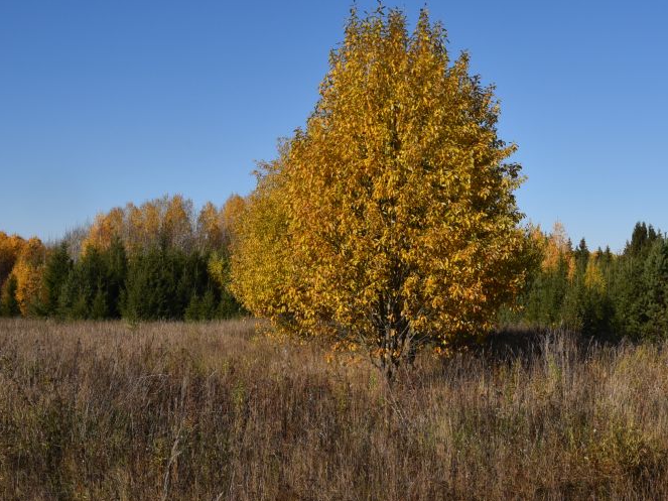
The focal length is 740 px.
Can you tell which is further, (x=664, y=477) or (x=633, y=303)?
(x=633, y=303)

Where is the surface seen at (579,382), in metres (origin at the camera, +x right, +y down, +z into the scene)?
(2.81, 1.50, 8.18)

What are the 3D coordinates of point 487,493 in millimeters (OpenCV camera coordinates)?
(1109, 1746, 5240)

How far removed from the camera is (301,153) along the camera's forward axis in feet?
35.8

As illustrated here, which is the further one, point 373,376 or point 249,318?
point 249,318

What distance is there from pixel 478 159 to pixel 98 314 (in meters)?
34.1

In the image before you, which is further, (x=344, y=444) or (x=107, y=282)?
(x=107, y=282)

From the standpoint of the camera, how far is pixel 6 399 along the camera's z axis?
716cm

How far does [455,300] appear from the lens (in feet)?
31.8

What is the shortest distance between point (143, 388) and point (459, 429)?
10.9 feet

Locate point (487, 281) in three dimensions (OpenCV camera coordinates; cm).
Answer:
(216, 43, 1016)

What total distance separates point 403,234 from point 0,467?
5610 mm

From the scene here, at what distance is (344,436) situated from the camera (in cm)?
663

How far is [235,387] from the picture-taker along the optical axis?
28.2 feet

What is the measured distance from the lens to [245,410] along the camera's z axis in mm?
7699

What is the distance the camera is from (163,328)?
24531mm

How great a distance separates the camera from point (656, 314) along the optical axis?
19.5 metres

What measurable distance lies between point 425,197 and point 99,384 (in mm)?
4551

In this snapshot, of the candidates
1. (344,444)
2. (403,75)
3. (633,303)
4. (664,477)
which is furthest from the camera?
(633,303)

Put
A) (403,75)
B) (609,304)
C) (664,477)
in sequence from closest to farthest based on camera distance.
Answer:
(664,477) → (403,75) → (609,304)

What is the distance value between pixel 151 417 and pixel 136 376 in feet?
5.51

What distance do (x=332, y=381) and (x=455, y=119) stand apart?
3963 millimetres

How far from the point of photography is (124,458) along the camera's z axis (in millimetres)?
5909
